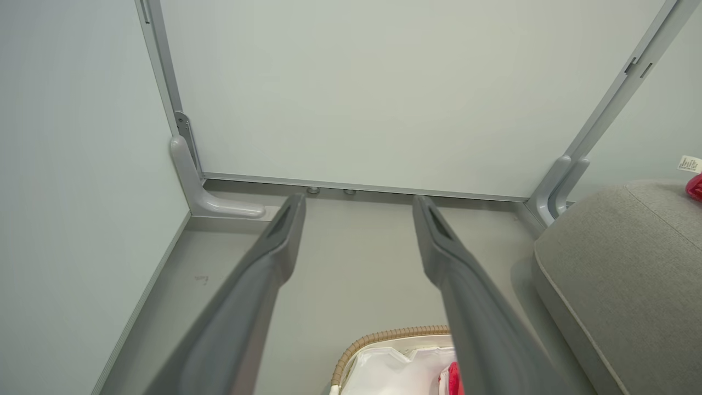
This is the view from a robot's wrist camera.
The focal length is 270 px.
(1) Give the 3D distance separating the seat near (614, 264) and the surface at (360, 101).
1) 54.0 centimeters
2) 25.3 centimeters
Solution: 1) 54.0 centimeters
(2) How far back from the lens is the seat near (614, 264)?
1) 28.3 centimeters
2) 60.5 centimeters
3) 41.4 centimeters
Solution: 3) 41.4 centimeters
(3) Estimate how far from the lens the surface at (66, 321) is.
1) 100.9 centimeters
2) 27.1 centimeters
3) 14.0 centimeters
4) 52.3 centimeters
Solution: 2) 27.1 centimeters
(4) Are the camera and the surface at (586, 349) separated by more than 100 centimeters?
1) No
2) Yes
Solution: 1) No
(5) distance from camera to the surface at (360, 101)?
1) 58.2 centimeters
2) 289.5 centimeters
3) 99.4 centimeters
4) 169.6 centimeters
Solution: 1) 58.2 centimeters
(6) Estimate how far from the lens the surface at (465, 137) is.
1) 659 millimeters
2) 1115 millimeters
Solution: 1) 659 millimeters
